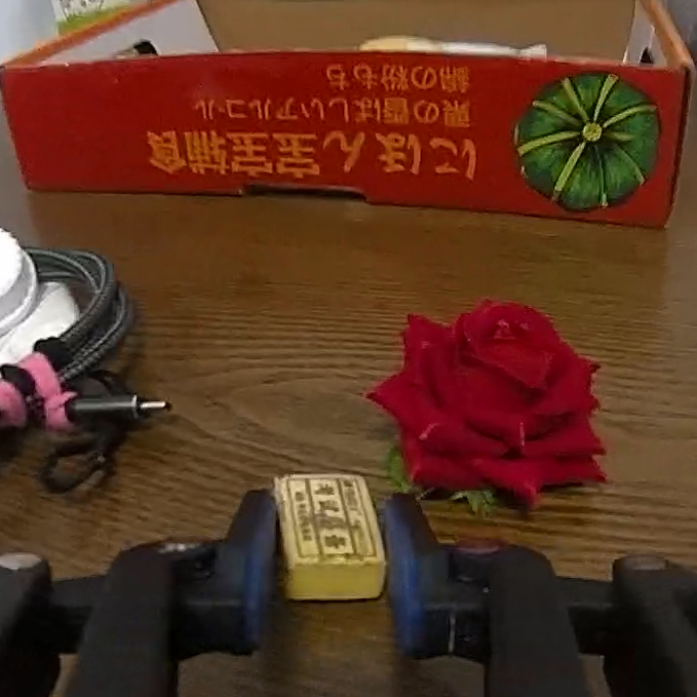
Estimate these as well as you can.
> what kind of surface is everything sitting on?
it's all on a brown wood-grain tabletop.
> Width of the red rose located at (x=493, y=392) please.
51 mm.
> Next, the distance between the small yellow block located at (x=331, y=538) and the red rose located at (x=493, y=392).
53 mm.
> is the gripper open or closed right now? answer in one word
closed
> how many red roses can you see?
just one
